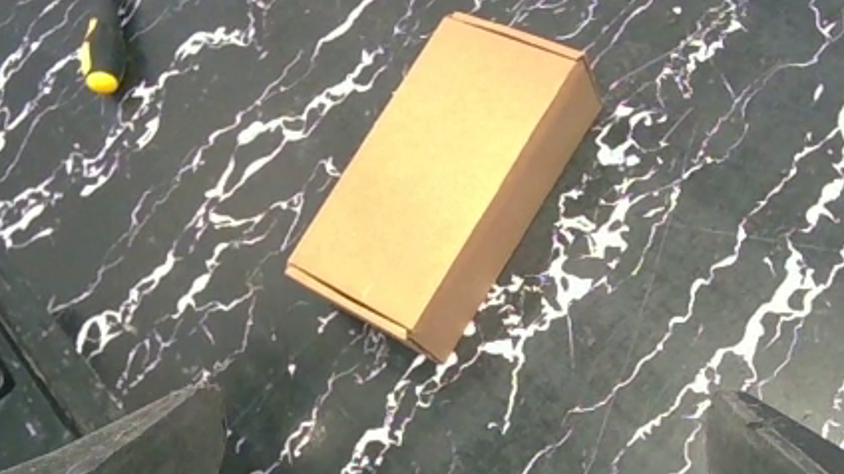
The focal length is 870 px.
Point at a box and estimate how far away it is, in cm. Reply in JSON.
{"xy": [405, 247], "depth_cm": 46.1}
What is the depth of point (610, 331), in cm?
46.4
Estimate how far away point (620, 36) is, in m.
0.527
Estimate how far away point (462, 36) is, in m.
0.497
